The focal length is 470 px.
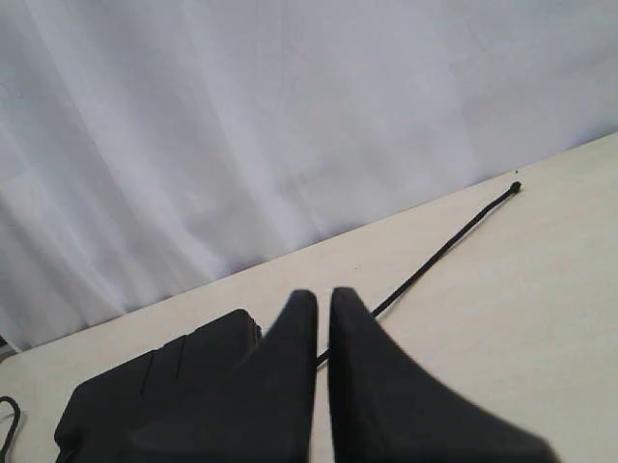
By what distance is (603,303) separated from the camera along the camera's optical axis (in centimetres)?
39.9

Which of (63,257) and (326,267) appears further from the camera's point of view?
(63,257)

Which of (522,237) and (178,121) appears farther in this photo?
(178,121)

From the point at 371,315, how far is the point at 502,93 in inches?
24.09

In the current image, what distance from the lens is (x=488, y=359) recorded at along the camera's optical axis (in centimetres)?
39.9

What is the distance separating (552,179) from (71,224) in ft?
2.314

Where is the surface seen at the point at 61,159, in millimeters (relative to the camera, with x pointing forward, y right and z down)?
(713, -366, -79)

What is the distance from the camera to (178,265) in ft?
2.590

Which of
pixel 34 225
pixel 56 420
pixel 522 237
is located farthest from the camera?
pixel 34 225

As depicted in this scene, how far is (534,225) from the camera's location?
0.542m

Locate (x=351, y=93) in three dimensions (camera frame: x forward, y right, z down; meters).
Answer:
(0.646, 0.060, -0.163)

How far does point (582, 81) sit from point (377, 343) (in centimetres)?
66.4

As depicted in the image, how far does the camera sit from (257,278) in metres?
0.745

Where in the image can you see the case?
(155, 387)

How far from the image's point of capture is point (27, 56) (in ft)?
2.130

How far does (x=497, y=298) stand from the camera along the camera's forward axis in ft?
1.511

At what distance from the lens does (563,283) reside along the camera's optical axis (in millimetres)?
441

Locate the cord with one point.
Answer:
[444,250]

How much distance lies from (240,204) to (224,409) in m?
0.681
